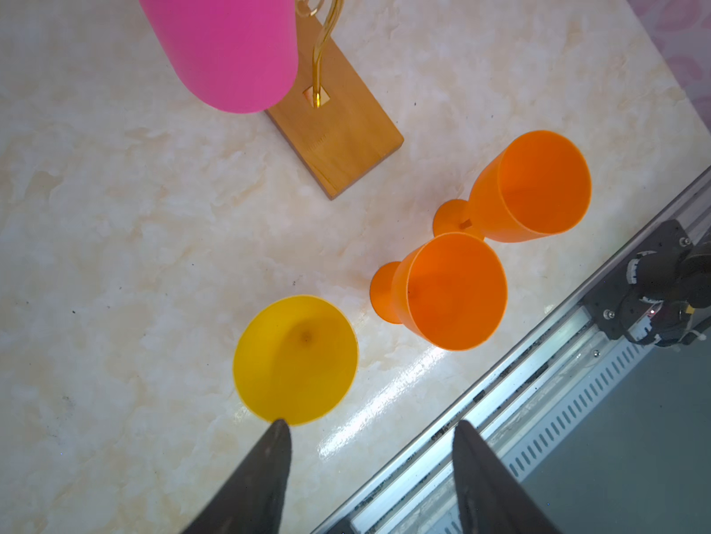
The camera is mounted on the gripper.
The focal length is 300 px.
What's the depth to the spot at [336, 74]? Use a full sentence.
The spot at [336, 74] sits 37.8 cm from the camera.
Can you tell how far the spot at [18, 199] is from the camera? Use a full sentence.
Along the camera's viewing axis, the spot at [18, 199] is 35.1 cm out.
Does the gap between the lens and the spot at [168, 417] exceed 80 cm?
no
